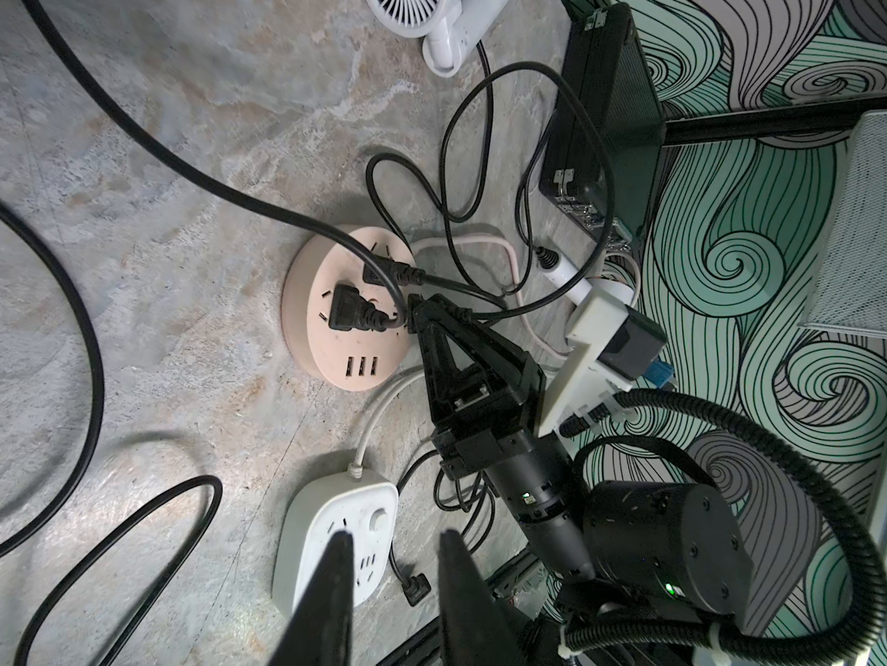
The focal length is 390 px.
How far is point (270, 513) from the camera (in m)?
0.278
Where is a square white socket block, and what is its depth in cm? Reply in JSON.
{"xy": [338, 503], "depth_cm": 28.4}
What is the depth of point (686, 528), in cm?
20.2
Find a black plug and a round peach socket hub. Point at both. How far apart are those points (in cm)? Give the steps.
Black plug: at (354, 312), depth: about 24.9 cm
Round peach socket hub: at (354, 359), depth: about 27.3 cm
Offset across the image: about 3.0 cm
Depth offset = 27.3 - 24.9 = 2.4 cm
Total distance = sqrt(offset across the image^2 + depth offset^2) = sqrt(3.0^2 + 2.4^2) = 3.8 cm
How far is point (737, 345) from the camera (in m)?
0.654
